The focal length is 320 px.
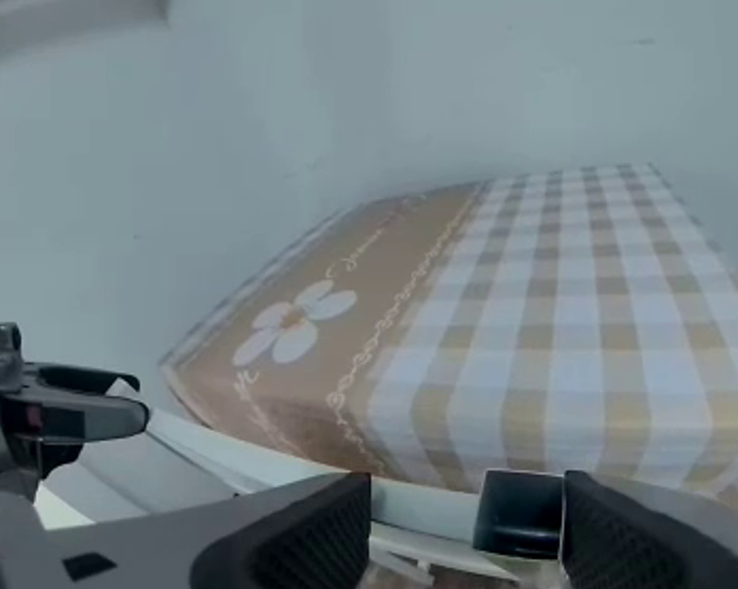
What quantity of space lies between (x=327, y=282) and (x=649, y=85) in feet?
2.456

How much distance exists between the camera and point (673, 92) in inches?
16.31

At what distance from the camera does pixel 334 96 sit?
80.4 centimetres

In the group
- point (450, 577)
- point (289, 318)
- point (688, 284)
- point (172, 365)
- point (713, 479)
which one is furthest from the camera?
point (450, 577)

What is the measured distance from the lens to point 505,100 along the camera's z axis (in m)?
0.615

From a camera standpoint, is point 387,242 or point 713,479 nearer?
point 713,479

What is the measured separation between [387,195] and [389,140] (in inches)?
5.92

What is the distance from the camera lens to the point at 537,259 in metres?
0.336

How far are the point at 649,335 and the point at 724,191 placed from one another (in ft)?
2.276

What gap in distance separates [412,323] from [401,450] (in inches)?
4.97

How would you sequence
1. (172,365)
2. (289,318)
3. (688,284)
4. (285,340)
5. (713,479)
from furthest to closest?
(172,365)
(289,318)
(285,340)
(688,284)
(713,479)

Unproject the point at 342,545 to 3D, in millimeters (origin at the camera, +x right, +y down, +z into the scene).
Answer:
(-11, 68, 76)

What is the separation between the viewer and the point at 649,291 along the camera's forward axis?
21.9 centimetres

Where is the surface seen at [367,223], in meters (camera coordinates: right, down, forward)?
(-0.005, -0.150, 0.693)

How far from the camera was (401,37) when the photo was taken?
0.644 meters

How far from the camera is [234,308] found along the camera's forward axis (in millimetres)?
580

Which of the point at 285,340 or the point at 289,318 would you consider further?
the point at 289,318

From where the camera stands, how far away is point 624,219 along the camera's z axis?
33.4cm

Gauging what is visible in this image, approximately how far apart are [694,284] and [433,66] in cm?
70.3

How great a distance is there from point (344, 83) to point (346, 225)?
0.380 m

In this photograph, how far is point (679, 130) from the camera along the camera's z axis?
44.2 centimetres

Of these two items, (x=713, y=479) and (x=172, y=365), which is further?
(x=172, y=365)

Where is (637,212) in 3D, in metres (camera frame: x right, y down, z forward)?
(0.359, -0.125, 0.338)
